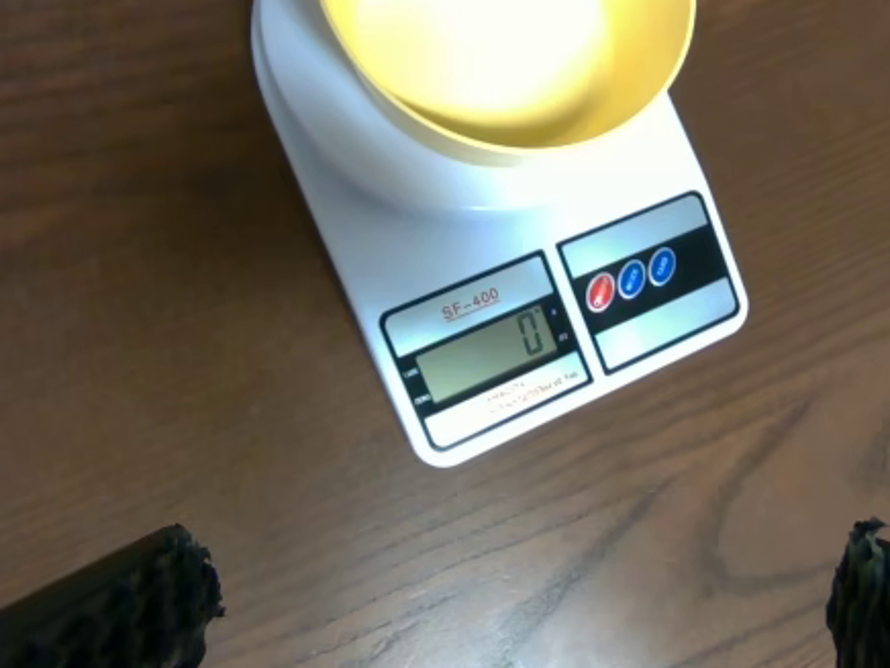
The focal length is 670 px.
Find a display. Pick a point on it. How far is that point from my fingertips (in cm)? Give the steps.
Where the fingertips would meet: at (521, 576), depth ≈ 9.5 cm
Display: at (511, 342), depth ≈ 25.1 cm
Ahead = object depth - fingertip depth = 25.1 - 9.5 = 15.6 cm
Right of the fingertips ≈ -0.6 cm
Down from the fingertips ≈ -3.3 cm
Total distance = sqrt(ahead^2 + right^2 + down^2) = sqrt(15.6^2 + (-0.6)^2 + (-3.3)^2) = 16.0 cm
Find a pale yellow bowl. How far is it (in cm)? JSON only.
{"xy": [519, 58], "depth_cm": 23.6}
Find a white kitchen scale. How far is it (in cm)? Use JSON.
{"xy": [537, 272], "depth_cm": 25.4}
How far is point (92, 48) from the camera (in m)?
0.246
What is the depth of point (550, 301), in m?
0.256
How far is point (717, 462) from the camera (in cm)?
28.7
